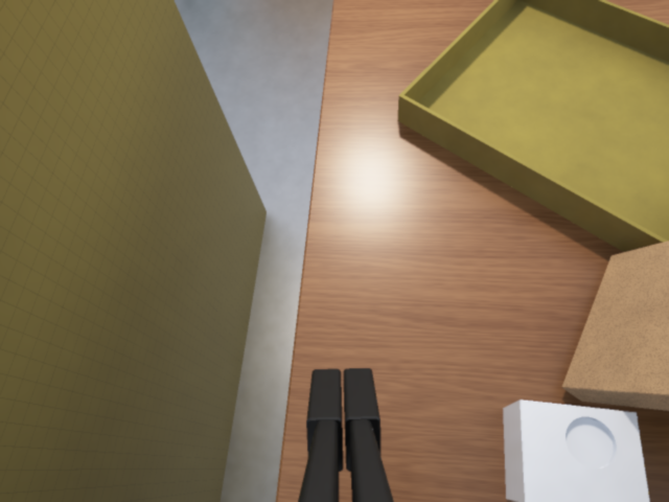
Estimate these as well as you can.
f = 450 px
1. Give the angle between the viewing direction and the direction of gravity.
26°
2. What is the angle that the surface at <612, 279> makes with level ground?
66°
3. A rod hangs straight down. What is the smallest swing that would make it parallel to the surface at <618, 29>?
0°
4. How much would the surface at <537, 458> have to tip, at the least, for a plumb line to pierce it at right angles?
0°
